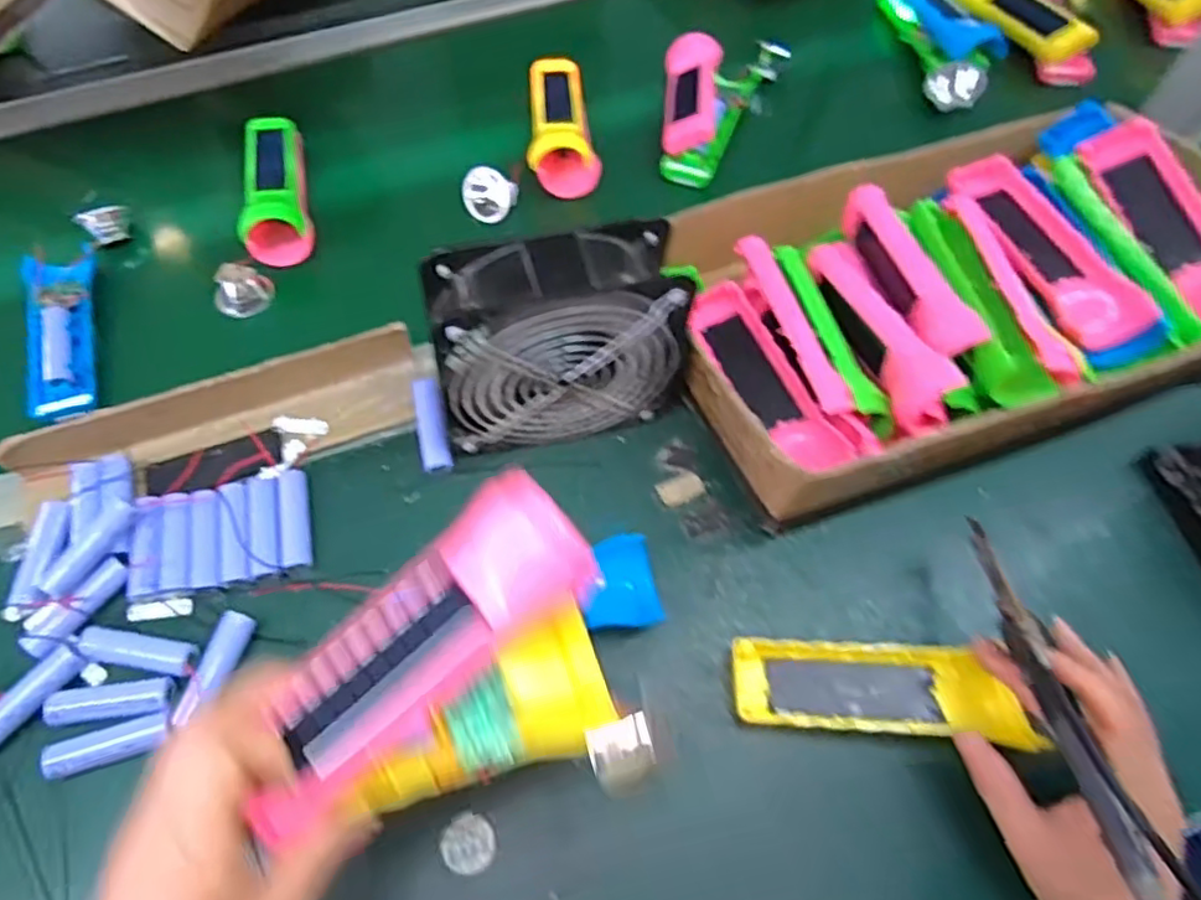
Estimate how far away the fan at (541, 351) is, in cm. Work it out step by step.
Opposite edges: (430, 334), (695, 290)
Actual size: about 16.9 cm
Apparent size = sqrt((695 - 430)^2 + (334 - 290)^2) = 269 px
Focal length: about 730 px
Depth = focal length * actual size / apparent size = 730 * 16.9 / 269 = 45.9 cm
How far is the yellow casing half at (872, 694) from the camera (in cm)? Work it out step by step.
Opposite edges: (730, 675), (1024, 705)
Actual size: about 16.2 cm
Apparent size = sqrt((1024 - 730)^2 + (705 - 675)^2) = 296 px
Depth = focal length * actual size / apparent size = 730 * 16.2 / 296 = 40.0 cm
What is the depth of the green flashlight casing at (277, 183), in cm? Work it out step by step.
Opposite edges: (261, 117), (282, 269)
Actual size: about 13.3 cm
Apparent size = sqrt((282 - 261)^2 + (269 - 117)^2) = 153 px
Depth = focal length * actual size / apparent size = 730 * 13.3 / 153 = 63.5 cm
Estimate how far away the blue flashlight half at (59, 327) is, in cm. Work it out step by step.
Opposite edges: (44, 261), (51, 423)
Actual size: about 12.4 cm
Apparent size = sqrt((51 - 44)^2 + (423 - 261)^2) = 162 px
Depth = focal length * actual size / apparent size = 730 * 12.4 / 162 = 55.9 cm
